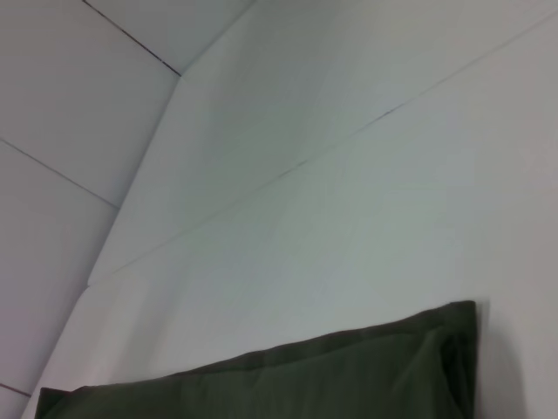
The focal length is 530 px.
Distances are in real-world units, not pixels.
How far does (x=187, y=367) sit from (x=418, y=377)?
309mm

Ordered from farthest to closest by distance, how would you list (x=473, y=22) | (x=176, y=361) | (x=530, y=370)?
(x=176, y=361), (x=473, y=22), (x=530, y=370)

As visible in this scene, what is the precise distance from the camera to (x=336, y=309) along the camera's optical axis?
39.7 cm

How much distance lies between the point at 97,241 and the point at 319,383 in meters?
0.821

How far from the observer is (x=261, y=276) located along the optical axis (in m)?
0.510

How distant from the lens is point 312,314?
1.365 ft

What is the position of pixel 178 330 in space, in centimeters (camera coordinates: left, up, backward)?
(11.7, -13.1, -58.6)

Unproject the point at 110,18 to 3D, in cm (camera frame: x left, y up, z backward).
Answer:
(39.2, 43.6, -120.4)

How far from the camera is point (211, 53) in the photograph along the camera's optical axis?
1184mm

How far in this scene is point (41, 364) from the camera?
3.026 feet

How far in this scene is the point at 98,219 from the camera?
1075 millimetres

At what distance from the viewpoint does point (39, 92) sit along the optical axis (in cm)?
106.9

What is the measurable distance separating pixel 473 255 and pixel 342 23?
463mm

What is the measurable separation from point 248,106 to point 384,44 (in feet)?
0.951

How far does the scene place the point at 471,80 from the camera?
0.422 m

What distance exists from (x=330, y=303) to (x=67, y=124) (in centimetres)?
87.1

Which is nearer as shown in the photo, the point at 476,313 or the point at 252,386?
the point at 476,313

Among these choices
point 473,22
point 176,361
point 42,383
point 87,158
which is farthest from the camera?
point 87,158

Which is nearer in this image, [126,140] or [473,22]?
[473,22]

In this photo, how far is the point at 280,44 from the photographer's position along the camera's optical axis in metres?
0.851

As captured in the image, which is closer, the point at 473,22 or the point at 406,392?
the point at 406,392

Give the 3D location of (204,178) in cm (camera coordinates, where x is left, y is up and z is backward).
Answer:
(12.0, 5.1, -79.5)

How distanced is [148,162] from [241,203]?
0.537 metres
